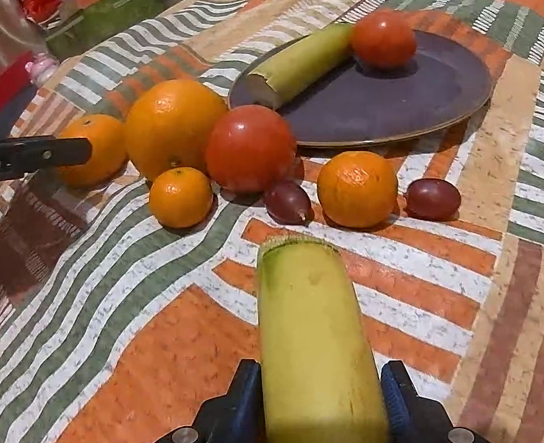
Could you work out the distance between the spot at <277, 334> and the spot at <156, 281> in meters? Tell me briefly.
About 0.077 m.
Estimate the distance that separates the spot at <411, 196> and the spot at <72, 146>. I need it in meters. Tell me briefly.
Looks like 0.211 m.
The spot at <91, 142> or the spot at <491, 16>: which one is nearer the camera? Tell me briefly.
The spot at <91, 142>, it seems.
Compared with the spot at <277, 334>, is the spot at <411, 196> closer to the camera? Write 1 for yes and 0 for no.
0
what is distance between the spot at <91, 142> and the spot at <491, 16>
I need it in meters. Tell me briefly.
Around 0.425 m, point to point.
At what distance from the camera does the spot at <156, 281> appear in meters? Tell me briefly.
Depth: 0.157 m.
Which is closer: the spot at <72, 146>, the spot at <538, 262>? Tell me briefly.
Going with the spot at <538, 262>.
